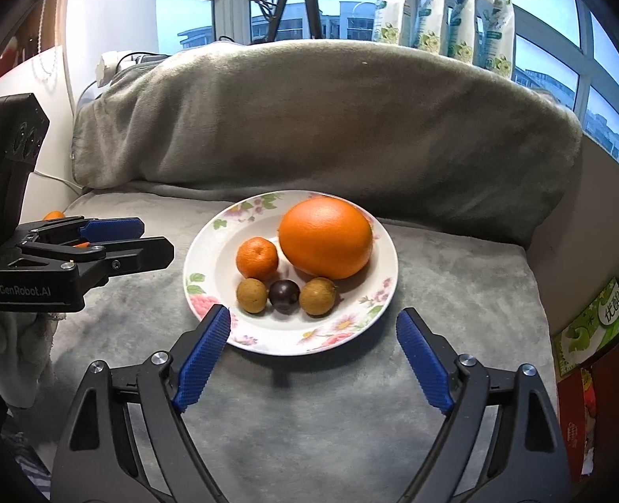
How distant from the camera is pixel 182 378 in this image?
2.53 inches

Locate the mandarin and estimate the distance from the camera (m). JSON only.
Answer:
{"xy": [257, 258], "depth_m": 0.191}

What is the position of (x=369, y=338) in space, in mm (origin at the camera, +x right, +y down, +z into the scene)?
(46, 66, 173)

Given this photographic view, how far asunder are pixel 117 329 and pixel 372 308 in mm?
229

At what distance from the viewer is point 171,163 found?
0.289 m

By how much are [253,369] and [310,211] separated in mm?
125

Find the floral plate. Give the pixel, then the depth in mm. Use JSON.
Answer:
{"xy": [207, 247], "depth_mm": 211}

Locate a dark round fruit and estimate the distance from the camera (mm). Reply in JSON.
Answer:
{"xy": [284, 295], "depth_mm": 180}

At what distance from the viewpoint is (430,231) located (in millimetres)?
255

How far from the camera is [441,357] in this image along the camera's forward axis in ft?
0.236

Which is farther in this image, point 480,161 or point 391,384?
point 480,161

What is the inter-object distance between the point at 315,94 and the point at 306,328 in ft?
0.673

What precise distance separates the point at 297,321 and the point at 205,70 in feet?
0.892

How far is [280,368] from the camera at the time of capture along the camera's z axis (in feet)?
0.517

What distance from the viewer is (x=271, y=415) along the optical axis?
132mm

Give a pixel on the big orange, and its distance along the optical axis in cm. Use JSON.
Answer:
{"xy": [325, 237], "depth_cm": 17.2}

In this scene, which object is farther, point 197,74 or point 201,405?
point 197,74

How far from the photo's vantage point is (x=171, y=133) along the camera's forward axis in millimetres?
260

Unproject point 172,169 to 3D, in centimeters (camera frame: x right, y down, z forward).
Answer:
(-19.8, -11.7, 29.7)

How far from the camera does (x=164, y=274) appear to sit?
218 millimetres

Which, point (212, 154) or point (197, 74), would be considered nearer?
point (197, 74)
